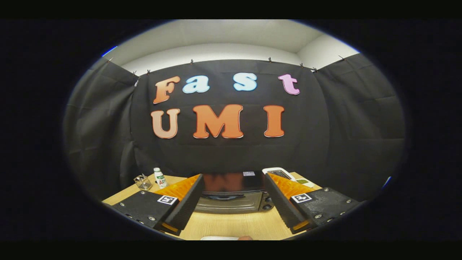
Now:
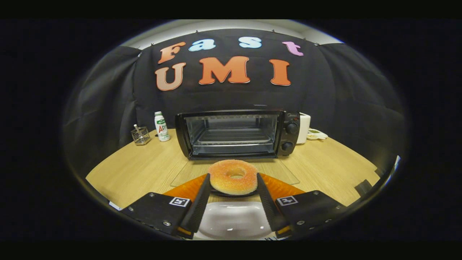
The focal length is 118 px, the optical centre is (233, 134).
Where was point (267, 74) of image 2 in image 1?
[261, 126]
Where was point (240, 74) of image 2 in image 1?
[233, 128]
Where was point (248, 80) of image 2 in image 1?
[241, 135]
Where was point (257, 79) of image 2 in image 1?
[250, 133]
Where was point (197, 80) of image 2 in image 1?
[191, 132]
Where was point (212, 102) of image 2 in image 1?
[206, 155]
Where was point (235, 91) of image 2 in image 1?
[229, 145]
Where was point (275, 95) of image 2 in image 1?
[268, 148]
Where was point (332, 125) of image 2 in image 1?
[326, 166]
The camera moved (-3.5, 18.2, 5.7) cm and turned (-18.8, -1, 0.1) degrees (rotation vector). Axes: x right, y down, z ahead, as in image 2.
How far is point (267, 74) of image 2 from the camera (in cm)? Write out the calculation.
Same point in image 1: (261, 126)
Lens distortion: too large to triangulate
Depth by eye ≈ 79.0 cm
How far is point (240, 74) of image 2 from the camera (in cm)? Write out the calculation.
Same point in image 1: (233, 128)
Lens distortion: too large to triangulate
Depth by eye ≈ 80.3 cm
